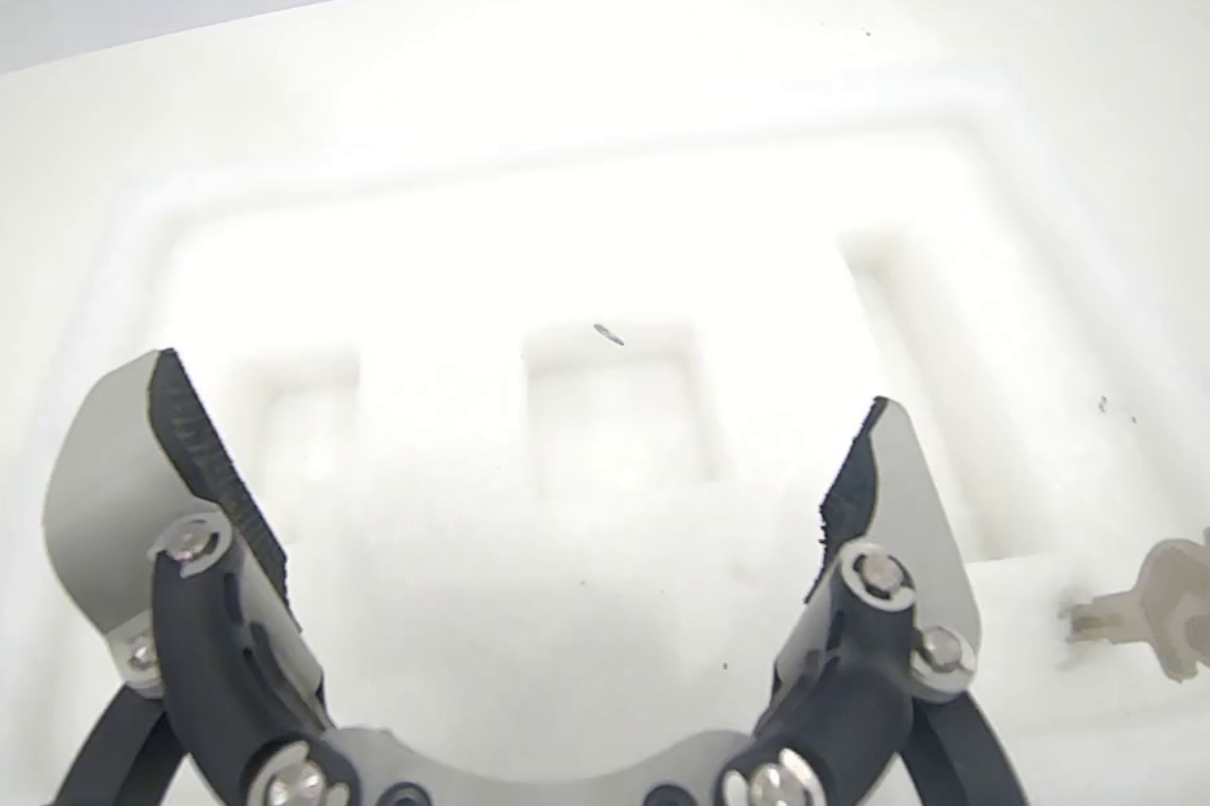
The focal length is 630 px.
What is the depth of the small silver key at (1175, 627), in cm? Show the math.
Real size ~ 2.6 cm
Edges: (1151, 549), (1191, 679)
Size in pixels = sqrt((1191 - 1151)**2 + (679 - 549)**2) = 136 px
Depth = focal length * real size / size in pixels = 630 * 2.6 / 136 = 12.0 cm
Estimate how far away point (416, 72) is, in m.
0.291
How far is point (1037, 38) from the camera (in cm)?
26.3
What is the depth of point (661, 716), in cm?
12.5
